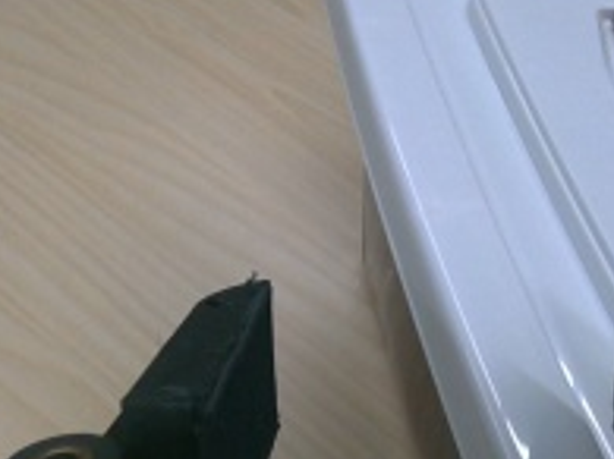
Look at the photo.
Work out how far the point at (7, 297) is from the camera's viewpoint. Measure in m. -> ~0.277 metres
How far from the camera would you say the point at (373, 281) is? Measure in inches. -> ~10.9 inches
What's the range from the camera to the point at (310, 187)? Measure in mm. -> ~318 millimetres
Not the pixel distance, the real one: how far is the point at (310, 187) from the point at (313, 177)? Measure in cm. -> ~0.6 centimetres
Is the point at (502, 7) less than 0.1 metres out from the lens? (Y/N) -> N
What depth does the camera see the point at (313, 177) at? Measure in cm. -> ~32.2 centimetres
